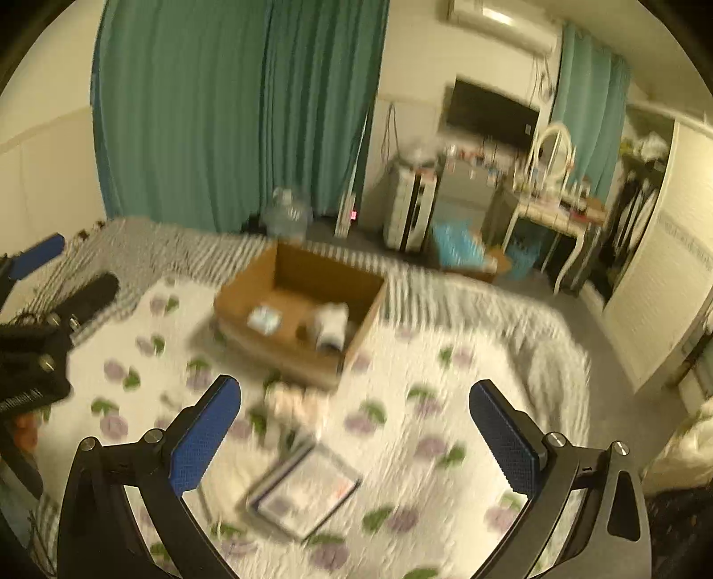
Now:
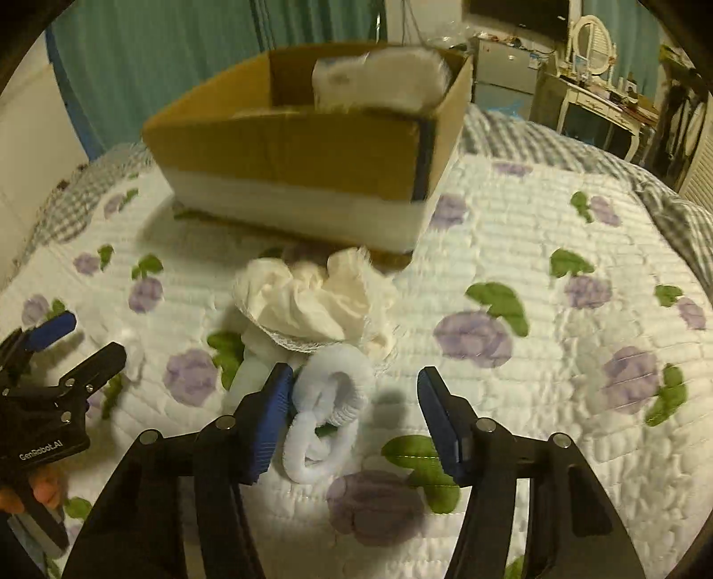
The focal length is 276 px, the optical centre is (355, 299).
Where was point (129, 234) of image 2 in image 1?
[177, 336]
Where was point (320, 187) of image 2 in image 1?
[303, 366]
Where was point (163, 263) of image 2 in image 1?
[211, 367]
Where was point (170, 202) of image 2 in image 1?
[208, 321]
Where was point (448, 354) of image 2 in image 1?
[347, 430]
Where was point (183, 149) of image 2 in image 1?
[242, 329]
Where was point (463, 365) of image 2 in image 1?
[352, 434]
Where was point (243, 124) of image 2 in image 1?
[277, 340]
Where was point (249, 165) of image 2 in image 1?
[275, 350]
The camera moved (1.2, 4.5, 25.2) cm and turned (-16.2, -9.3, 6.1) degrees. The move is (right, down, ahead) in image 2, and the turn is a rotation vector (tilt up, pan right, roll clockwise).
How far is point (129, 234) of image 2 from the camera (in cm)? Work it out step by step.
Match in image 1: (177, 336)
Lens distortion: too large to triangulate
Depth ~ 23.6 cm
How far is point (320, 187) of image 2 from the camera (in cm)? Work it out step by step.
Match in image 1: (303, 366)
Lens distortion: too large to triangulate
Depth ~ 13.2 cm
